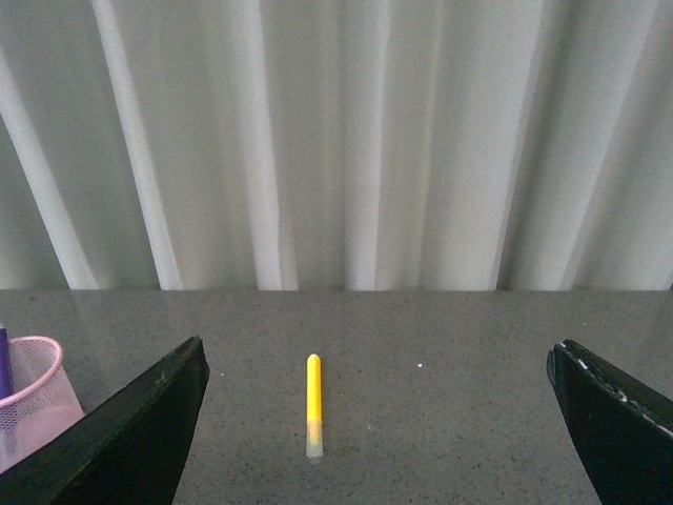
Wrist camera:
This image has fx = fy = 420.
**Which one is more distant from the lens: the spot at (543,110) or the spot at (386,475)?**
The spot at (543,110)

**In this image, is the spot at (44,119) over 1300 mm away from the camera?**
No

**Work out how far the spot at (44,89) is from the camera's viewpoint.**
521 mm

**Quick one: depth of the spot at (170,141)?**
554 mm

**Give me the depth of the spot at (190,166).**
589 mm

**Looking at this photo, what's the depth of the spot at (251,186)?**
589 mm

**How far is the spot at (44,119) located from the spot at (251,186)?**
272 mm

